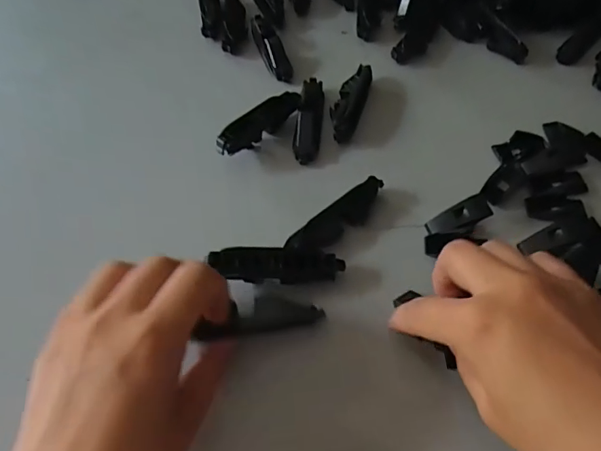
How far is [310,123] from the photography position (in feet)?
1.124

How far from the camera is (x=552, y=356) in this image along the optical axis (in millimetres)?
171

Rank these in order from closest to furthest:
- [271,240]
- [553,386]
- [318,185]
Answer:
[553,386], [271,240], [318,185]

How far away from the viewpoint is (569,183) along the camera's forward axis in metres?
0.321

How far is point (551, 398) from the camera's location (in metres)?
0.167

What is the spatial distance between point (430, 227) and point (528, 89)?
0.164 metres

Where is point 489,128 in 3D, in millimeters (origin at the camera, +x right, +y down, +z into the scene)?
(146, -74, 355)

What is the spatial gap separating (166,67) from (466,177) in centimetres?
26.4

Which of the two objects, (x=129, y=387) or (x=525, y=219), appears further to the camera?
(x=525, y=219)

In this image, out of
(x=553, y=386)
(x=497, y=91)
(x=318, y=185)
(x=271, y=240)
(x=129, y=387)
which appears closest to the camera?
(x=553, y=386)

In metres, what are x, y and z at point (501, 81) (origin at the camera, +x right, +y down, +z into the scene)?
(0.167, -0.120, 0.383)

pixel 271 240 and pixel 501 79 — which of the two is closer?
pixel 271 240

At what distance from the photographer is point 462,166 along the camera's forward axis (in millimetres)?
337

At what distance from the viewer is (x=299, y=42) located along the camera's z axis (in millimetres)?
424

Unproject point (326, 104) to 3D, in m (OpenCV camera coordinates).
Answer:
(0.021, -0.096, 0.376)

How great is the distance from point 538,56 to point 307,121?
0.221 metres

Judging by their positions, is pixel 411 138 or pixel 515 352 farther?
pixel 411 138

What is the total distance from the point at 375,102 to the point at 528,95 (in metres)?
0.124

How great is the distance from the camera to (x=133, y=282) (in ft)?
0.737

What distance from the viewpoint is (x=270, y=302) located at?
0.874 feet

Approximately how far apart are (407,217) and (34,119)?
0.947 ft

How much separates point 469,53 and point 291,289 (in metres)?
0.275

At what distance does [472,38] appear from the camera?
1.363 feet
